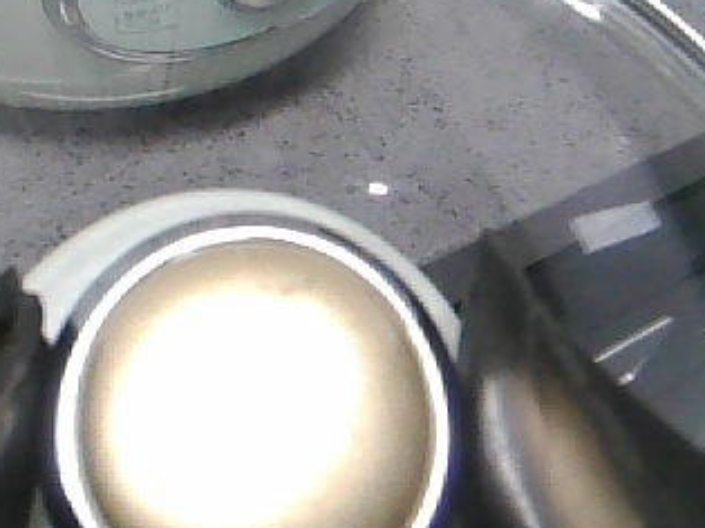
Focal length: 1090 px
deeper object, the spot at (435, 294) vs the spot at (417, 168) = spot at (417, 168)
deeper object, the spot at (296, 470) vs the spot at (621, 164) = spot at (621, 164)
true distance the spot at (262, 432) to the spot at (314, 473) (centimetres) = 0.6
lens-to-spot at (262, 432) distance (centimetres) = 10.9
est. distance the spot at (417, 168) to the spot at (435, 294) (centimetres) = 25.8
